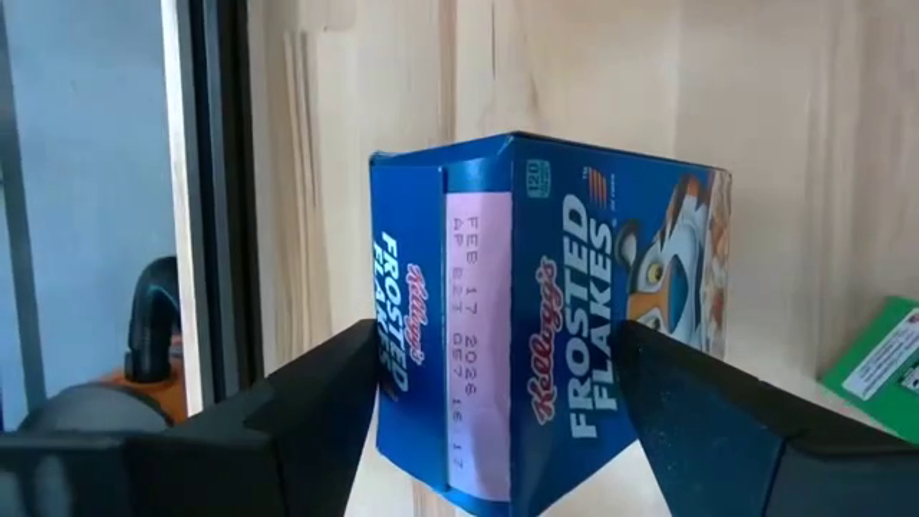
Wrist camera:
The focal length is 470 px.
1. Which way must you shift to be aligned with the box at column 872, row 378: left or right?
right
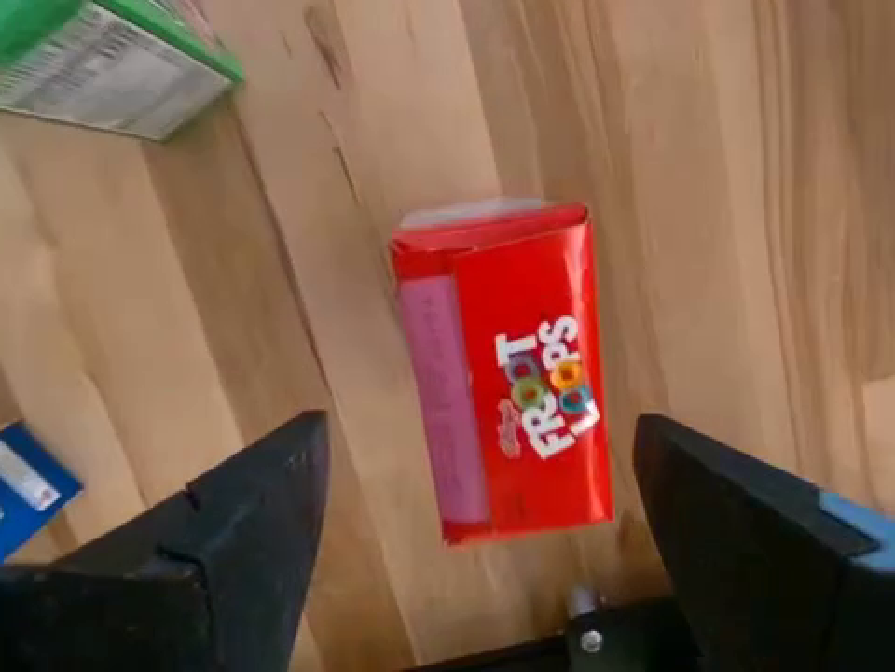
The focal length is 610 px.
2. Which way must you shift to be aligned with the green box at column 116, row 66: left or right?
left
